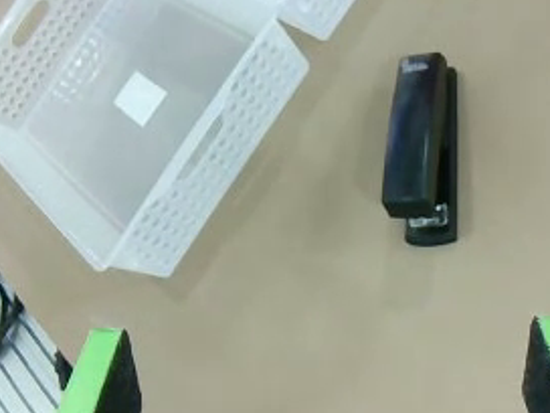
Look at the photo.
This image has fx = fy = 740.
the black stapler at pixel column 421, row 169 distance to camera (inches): 16.3
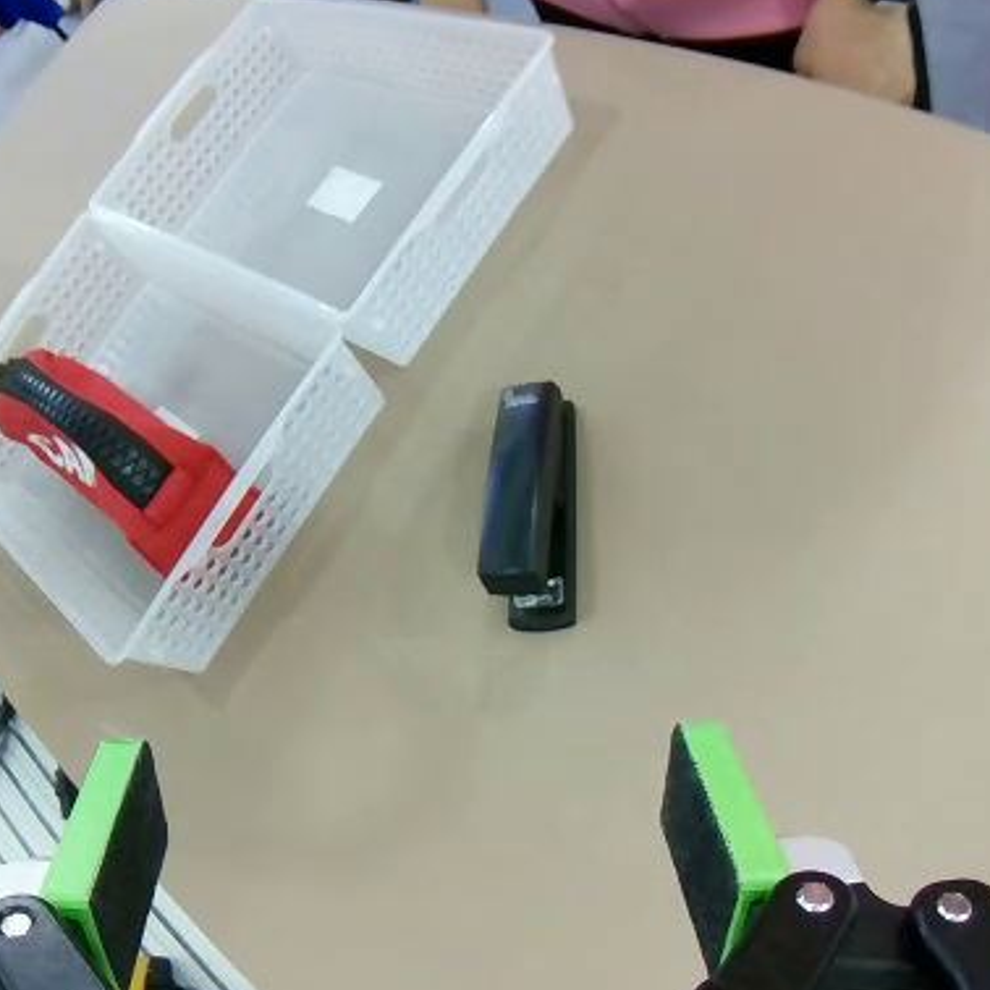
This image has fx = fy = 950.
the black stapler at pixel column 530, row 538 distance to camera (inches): 16.2
